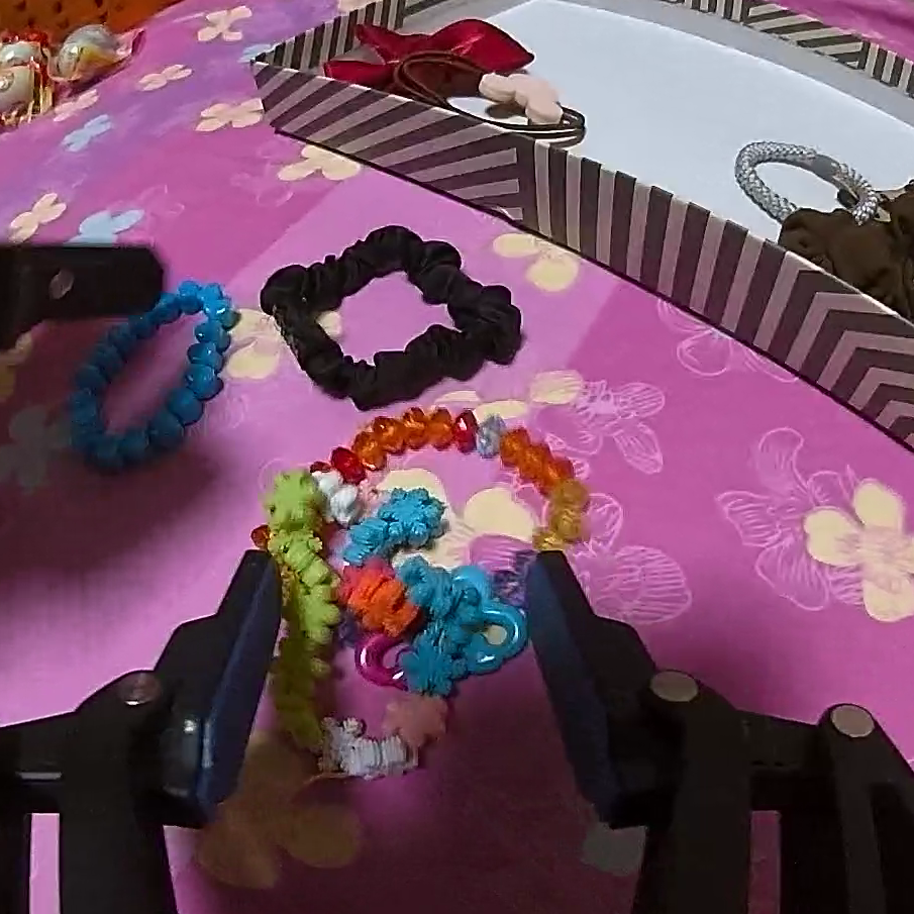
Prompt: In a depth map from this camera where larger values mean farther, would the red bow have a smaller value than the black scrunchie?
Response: no

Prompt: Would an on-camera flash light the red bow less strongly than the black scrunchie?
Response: yes

